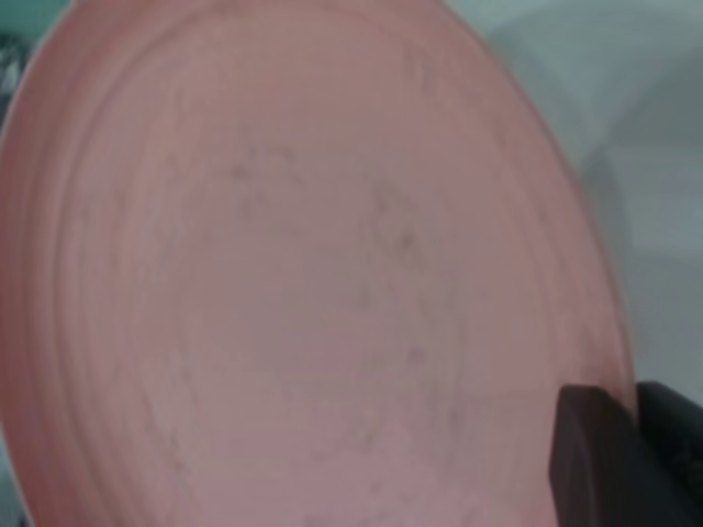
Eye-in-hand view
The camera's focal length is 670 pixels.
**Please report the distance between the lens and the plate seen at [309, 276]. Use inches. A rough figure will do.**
7in

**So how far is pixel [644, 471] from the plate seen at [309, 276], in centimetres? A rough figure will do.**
11cm

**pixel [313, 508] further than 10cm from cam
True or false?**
True

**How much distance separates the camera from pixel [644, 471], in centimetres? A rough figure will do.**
9cm

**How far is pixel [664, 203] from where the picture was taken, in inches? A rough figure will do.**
8in

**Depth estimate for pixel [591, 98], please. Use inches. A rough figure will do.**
8in

